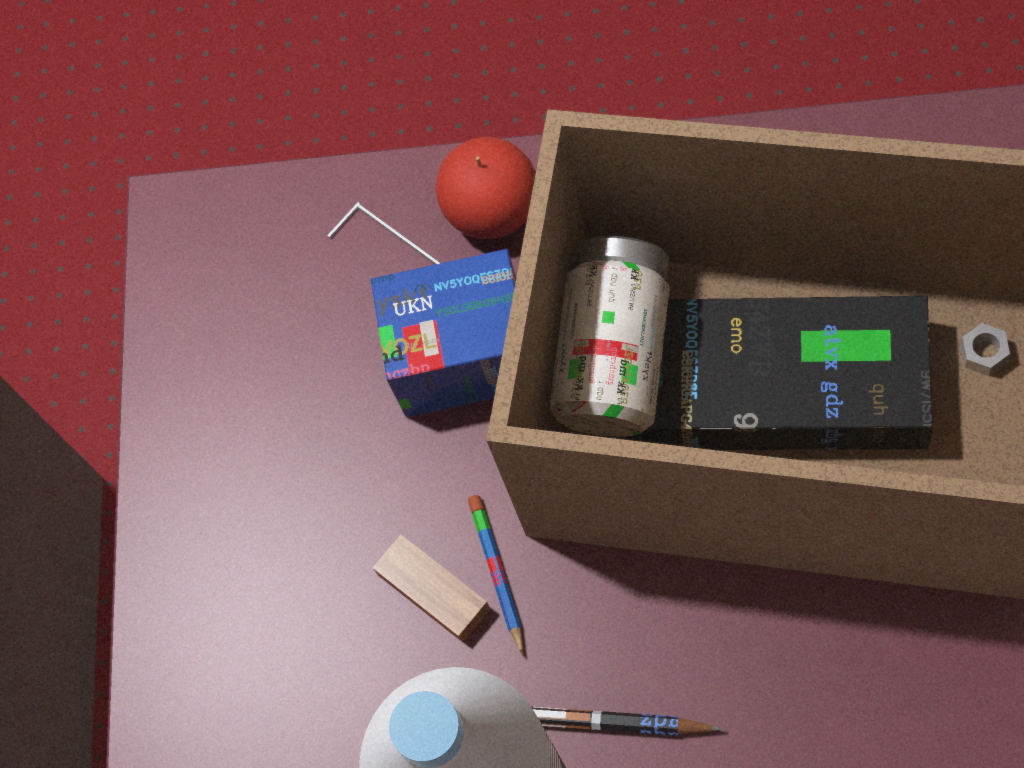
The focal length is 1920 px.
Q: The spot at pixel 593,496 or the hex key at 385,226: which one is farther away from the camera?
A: the hex key at 385,226
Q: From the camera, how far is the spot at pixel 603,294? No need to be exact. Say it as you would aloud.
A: one hundred ten centimetres
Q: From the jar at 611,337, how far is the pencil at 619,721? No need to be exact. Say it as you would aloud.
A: twenty-two centimetres
